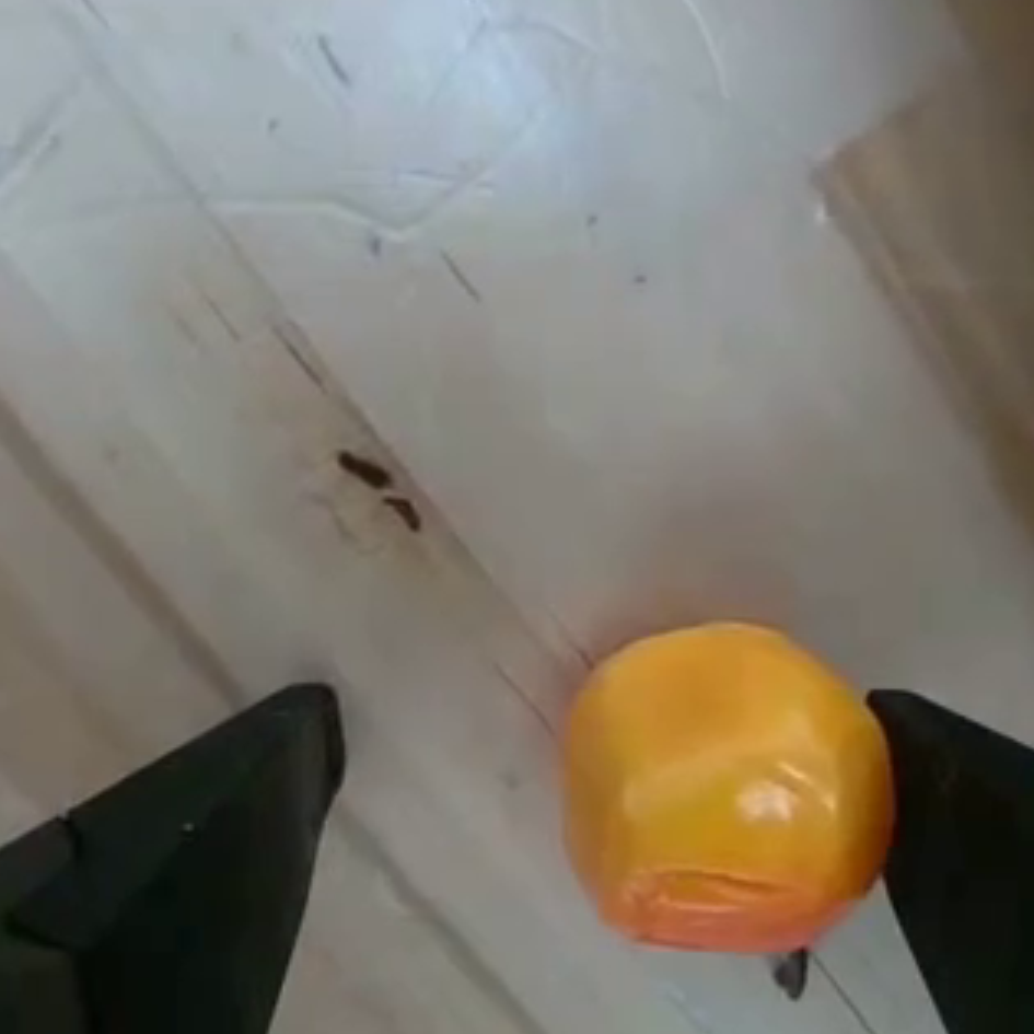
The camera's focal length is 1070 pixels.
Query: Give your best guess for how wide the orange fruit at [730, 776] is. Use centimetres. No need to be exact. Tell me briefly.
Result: Looks like 3 centimetres.
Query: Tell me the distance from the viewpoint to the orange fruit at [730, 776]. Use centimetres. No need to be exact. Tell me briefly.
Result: Roughly 9 centimetres from the viewpoint.
